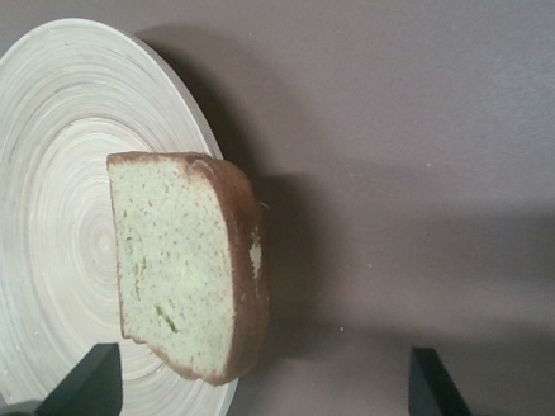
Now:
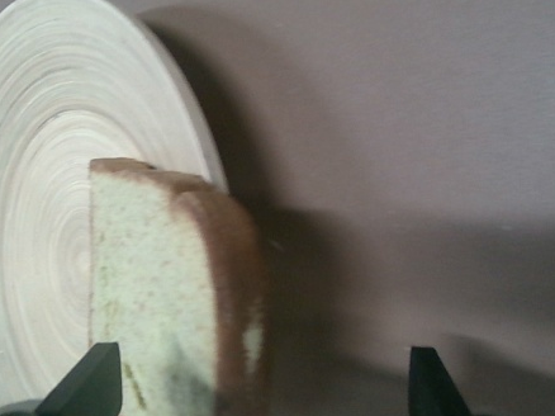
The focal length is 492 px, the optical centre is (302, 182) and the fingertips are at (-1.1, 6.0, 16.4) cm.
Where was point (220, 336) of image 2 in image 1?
[233, 253]
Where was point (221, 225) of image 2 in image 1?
[225, 178]
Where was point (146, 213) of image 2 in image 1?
[165, 183]
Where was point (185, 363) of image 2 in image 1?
[208, 282]
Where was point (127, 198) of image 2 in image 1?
[147, 176]
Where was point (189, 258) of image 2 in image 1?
[204, 205]
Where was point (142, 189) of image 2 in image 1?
[160, 166]
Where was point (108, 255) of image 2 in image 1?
[132, 227]
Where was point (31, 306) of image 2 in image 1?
[59, 289]
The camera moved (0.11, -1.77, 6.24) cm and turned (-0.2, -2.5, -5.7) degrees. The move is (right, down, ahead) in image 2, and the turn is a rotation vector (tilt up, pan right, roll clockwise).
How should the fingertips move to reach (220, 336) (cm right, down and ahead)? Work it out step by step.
Match in image 1: (233, 253)
Lens distortion: small
Corrected for the turn = (233, 253) rotated by (0.2, 2.5, 5.7) degrees = (248, 245)
Shift in y = 245 - 336 = -91 px
Pixels from centre = 245 - 182 = 63 px
Depth = (focal length × move down - pixels from centre × move ahead) / shift = (492 × (-1.77) - 63 × 6.24) / (-91) = (-870.84 - 393.12) / (-91) = -1263.96 / (-91) = 13.9 cm
Right of the camera = (x - centre x) × depth / focal length = (220 - 302) × 13.9 / 492 = -2.3 cm
Down from the camera = (y - centre y) × depth / focal length = (336 - 182) × 13.9 / 492 = 4.4 cm
From the fingertips = (right, down, depth) - fingertips = (-2.3, 4.4, 13.9) - (-1.1, 6.0, 16.4) = (-1.2, -1.6, -2.5) cm
Is that point where the fingertips would close? no
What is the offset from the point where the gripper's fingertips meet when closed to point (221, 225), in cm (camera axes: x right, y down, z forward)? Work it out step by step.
Match in image 1: (225, 178)
Lens distortion: small
Corrected for the turn = (225, 178) rotated by (0.2, 2.5, 5.7) degrees = (248, 170)
Shift in y = 170 - 225 = -55 px
Pixels from centre = 170 - 182 = -12 px
Depth = (focal length × move down - pixels from centre × move ahead) / shift = (492 × (-1.77) - (-12) × 6.24) / (-55) = (-870.84 - (-74.88)) / (-55) = -795.96 / (-55) = 14.5 cm
Right of the camera = (x - centre x) × depth / focal length = (221 - 302) × 14.5 / 492 = -2.4 cm
Down from the camera = (y - centre y) × depth / focal length = (225 - 182) × 14.5 / 492 = 1.3 cm
From the fingertips = (right, down, depth) - fingertips = (-2.4, 1.3, 14.5) - (-1.1, 6.0, 16.4) = (-1.3, -4.7, -1.9) cm
Is that point where the fingertips would close? no
